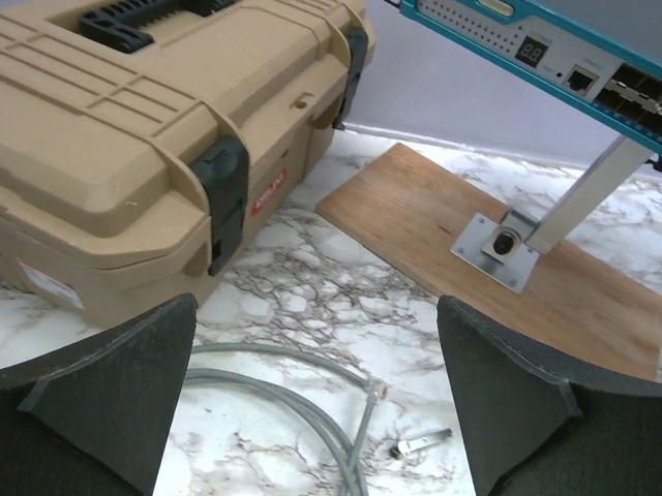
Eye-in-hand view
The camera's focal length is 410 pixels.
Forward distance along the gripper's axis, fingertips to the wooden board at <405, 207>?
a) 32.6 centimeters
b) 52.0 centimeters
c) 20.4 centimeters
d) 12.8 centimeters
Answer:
a
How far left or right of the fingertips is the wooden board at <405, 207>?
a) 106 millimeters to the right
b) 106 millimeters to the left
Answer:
a
